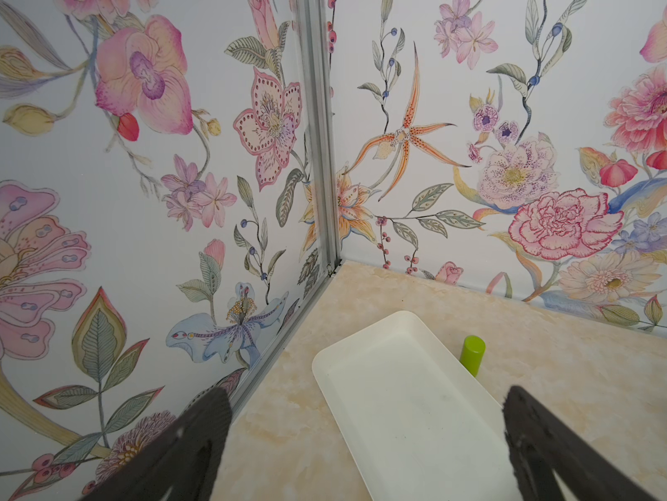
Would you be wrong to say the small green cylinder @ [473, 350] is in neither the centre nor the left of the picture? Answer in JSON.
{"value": "no"}
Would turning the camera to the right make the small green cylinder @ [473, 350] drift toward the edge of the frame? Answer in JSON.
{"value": "no"}
